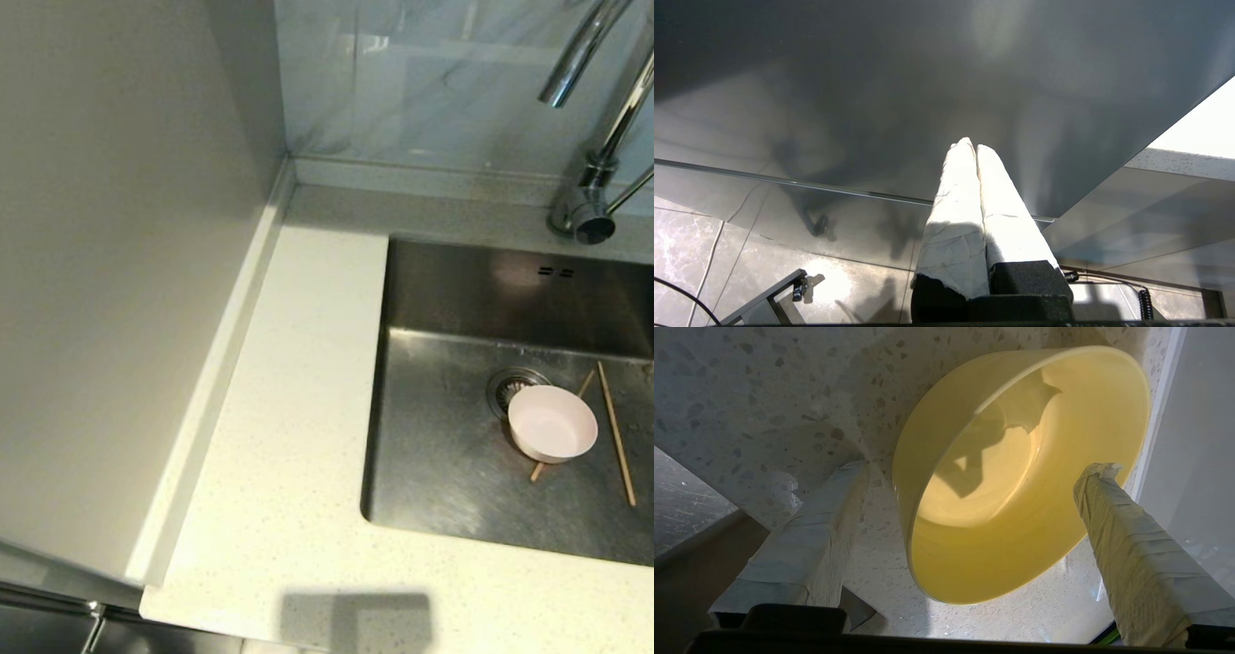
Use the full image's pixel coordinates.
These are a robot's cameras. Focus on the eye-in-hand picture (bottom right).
Seen from the camera, pixel (x=1028, y=550) lies further off than pixel (x=734, y=387) by about 73 mm.
The speckled counter located at (x=745, y=381) appears at a camera distance of 90 mm.
In camera coordinates, pixel (x=1035, y=491) has a depth of 170 mm.
Along the camera's viewing axis, pixel (x=994, y=409) is 138 mm out.
